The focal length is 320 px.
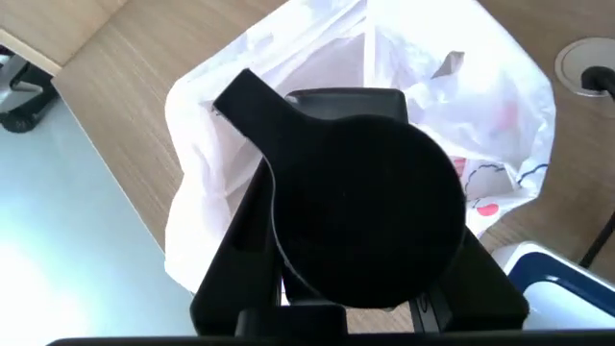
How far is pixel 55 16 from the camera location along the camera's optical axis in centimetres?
46.8

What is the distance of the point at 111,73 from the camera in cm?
46.5

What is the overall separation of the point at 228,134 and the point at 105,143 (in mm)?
216

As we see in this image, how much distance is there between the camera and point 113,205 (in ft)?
4.203

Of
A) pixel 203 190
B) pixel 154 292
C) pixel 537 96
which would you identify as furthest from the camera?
pixel 154 292

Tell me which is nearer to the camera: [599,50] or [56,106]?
[599,50]

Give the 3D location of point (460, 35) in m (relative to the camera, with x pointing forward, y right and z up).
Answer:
(0.253, 0.125, 0.111)

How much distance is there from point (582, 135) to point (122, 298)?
130.7cm

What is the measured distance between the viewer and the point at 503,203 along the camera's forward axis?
0.631ft

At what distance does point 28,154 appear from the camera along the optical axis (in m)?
1.531

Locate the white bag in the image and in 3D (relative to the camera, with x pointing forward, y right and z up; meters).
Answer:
[500,96], at (0.233, 0.145, 0.056)

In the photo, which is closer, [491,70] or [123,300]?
[491,70]

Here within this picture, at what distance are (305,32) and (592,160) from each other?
0.264m

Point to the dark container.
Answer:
(365,221)

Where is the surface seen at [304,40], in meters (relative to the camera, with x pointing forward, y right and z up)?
(0.294, -0.002, 0.123)

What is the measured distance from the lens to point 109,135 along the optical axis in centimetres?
42.0

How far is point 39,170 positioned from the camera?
146.6 cm

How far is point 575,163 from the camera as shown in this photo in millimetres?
254

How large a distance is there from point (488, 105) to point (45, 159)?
1.862 m
